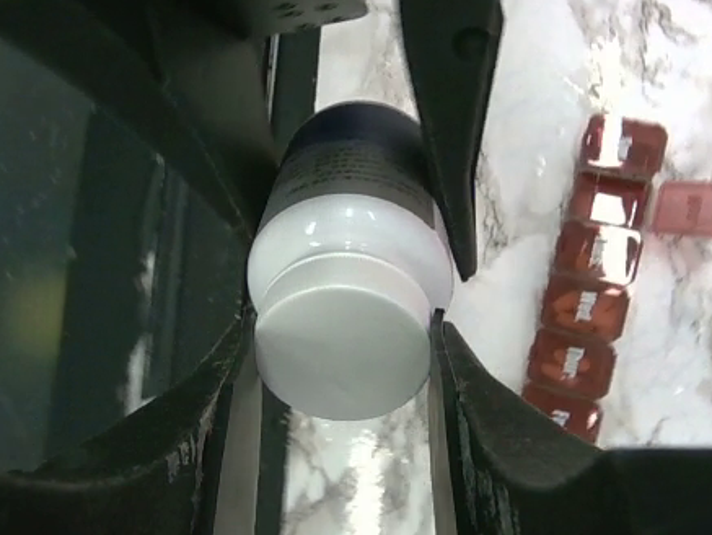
> i need the depth for the surface at (x=98, y=379)
A. 59 centimeters
B. 40 centimeters
C. 27 centimeters
D. 87 centimeters
B
> So how far away from us is the surface at (x=502, y=80) in this picture?
A. 37 centimeters
B. 64 centimeters
A
> Is the surface at (x=186, y=204) nearer the camera than the surface at (x=501, y=501) is?
A. Yes
B. No
B
> Say the depth of the surface at (x=201, y=106).
A. 9 centimeters
B. 15 centimeters
B
> So how far is the surface at (x=502, y=80) from the surface at (x=201, y=106)?
A. 14 centimeters
B. 26 centimeters
B
> the camera and the surface at (x=541, y=28) more than 23 centimeters apart?
A. No
B. Yes
B
> Distance of the surface at (x=476, y=429) from the lens?
A. 2 centimeters
B. 4 centimeters
C. 1 centimeter
D. 8 centimeters
D
